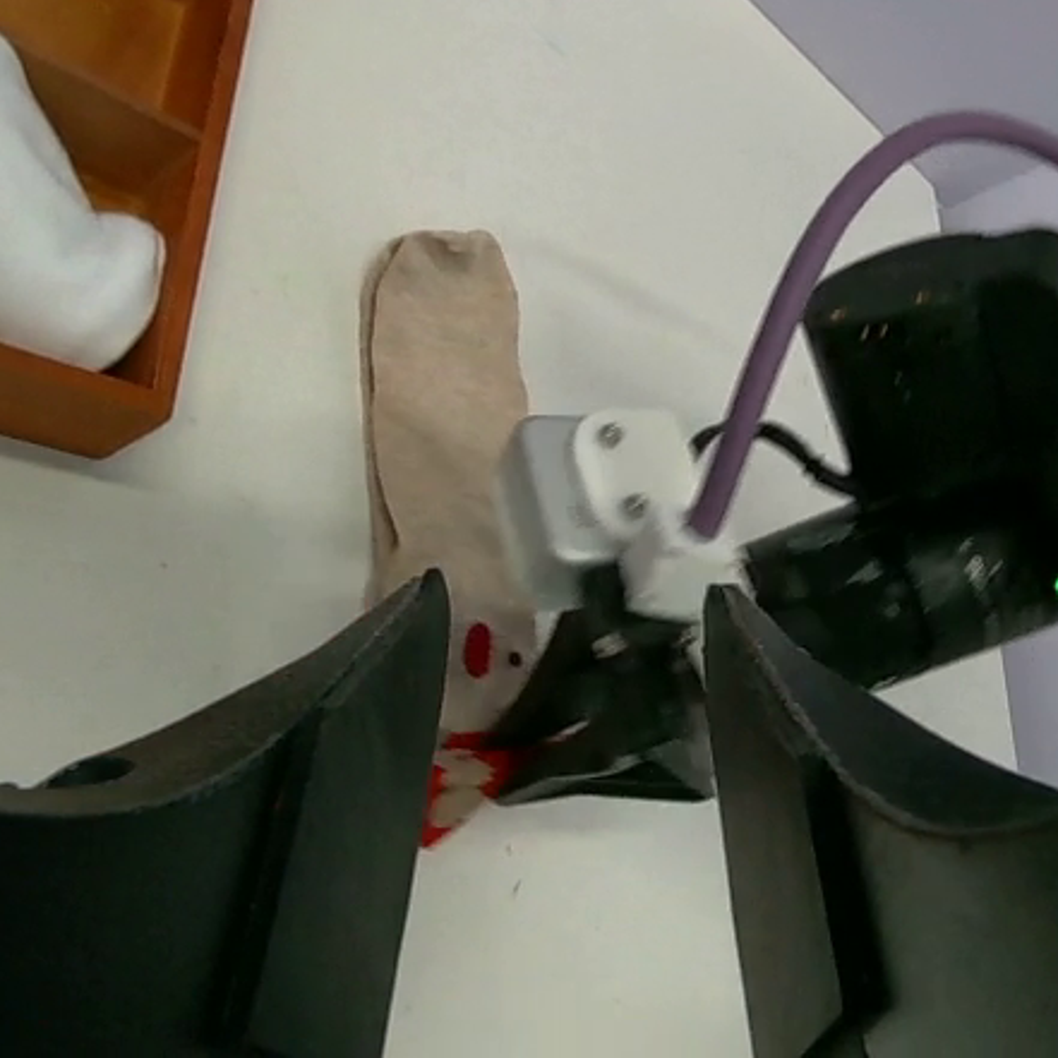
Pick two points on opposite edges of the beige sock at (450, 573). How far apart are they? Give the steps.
True size ≈ 22.7 cm
Endpoints: (438, 232), (460, 820)
Apparent size = √((460 − 438)² + (820 − 232)²) = 588 px
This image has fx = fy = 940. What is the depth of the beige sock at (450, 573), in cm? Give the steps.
Depth = focal length × true size ÷ apparent size = 940 × 22.7 ÷ 588 = 36.3 cm
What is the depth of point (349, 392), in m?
0.34
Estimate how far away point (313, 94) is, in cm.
36.3
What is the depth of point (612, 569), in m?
0.20
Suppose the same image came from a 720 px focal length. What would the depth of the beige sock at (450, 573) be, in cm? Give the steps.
Depth = focal length × true size ÷ apparent size = 720 × 22.7 ÷ 588 = 27.8 cm
